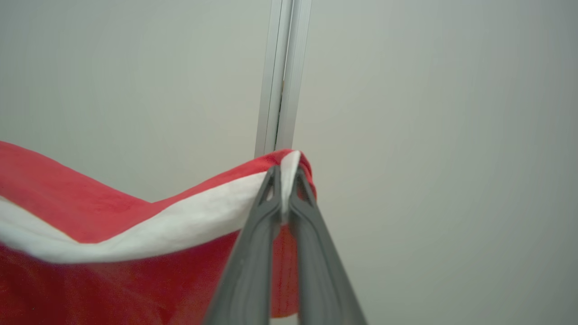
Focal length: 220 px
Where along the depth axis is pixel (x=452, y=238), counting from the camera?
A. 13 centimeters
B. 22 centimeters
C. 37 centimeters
C
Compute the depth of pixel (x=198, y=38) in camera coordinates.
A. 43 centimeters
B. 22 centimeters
A
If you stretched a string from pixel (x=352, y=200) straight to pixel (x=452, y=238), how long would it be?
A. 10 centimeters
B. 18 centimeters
B
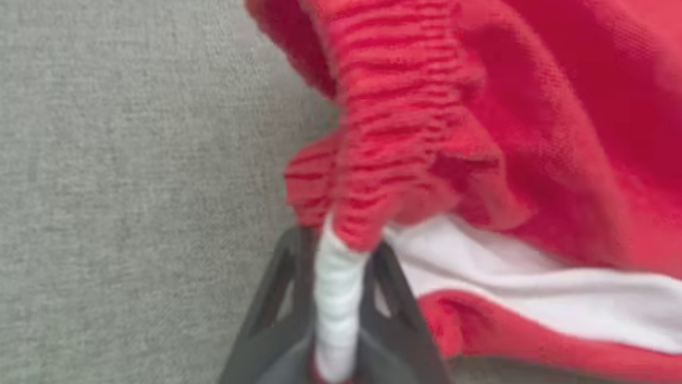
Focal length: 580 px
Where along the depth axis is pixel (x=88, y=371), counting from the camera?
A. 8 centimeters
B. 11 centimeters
B
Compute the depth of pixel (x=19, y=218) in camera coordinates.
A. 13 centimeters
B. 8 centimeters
A
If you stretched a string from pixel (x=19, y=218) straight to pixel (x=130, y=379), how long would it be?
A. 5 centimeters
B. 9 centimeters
A
